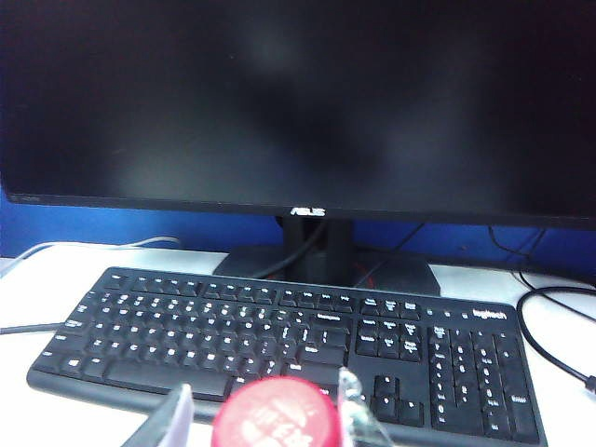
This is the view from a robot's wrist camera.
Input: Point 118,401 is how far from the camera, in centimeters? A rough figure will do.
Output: around 36 centimeters
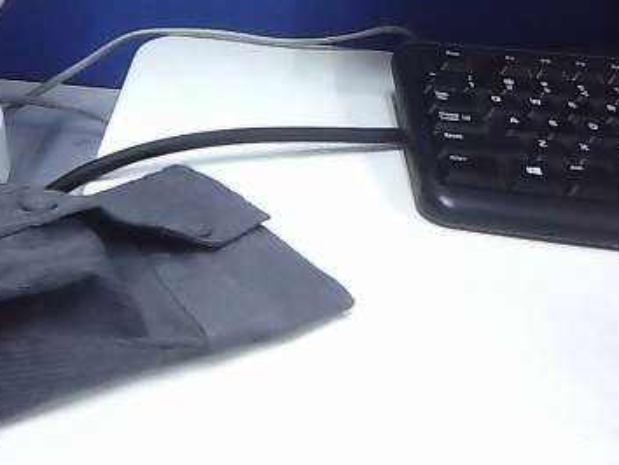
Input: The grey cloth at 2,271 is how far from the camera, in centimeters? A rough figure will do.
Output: around 22 centimeters
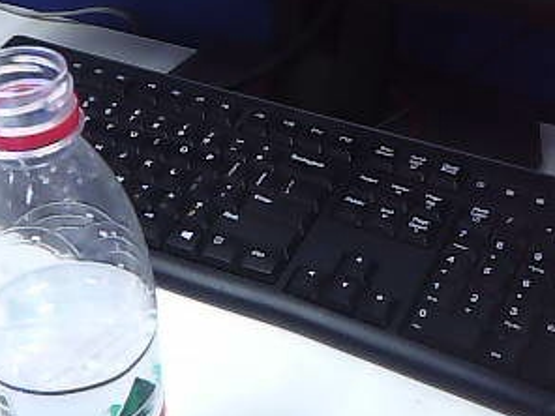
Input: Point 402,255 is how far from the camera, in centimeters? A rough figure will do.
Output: around 47 centimeters
